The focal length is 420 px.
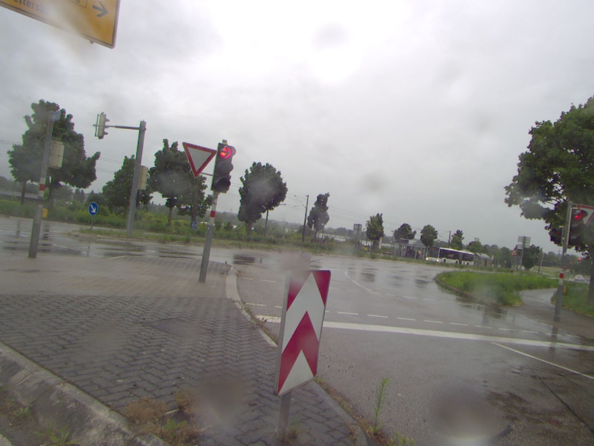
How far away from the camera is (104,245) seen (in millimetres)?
16536

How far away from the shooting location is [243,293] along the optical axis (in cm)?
986

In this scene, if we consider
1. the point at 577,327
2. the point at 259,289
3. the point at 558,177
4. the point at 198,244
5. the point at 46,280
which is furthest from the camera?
the point at 198,244

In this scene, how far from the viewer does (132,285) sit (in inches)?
345

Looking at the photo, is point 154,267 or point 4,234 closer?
point 154,267

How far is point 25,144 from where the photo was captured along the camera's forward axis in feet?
124

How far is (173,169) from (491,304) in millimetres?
35633

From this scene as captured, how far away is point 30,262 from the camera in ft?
32.8

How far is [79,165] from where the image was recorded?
39949 millimetres

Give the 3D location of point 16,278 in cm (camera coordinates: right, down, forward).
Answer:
(-485, 94, 773)

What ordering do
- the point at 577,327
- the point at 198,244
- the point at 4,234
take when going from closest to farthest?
the point at 577,327 < the point at 4,234 < the point at 198,244

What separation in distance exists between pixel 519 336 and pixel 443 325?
6.17 feet

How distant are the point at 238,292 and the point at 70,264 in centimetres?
408

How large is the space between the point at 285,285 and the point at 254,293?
234cm

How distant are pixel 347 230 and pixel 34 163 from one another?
40.2m

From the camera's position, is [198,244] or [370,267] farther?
[370,267]

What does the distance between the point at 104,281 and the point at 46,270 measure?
141cm

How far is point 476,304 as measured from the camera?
52.1 feet

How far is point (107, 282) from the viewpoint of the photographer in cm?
852

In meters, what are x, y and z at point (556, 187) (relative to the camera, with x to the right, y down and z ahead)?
(11.77, -1.53, 18.40)

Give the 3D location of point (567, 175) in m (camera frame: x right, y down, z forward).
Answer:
(10.79, -1.82, 16.17)

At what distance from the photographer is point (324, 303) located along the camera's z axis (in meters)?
10.0

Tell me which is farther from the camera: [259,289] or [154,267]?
[154,267]
